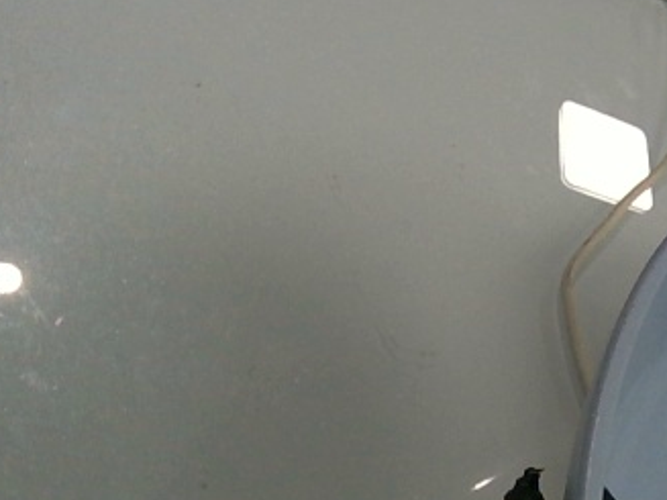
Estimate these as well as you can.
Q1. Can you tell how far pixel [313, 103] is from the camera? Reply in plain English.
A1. Along the camera's viewing axis, pixel [313, 103] is 48.5 cm out.

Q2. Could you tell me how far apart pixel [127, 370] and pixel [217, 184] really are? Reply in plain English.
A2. Pixel [127, 370] and pixel [217, 184] sit about 11.3 cm from each other.

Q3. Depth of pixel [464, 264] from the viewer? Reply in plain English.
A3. Pixel [464, 264] lies at roughly 45.9 cm from the camera.

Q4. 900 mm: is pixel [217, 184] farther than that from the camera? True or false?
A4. False

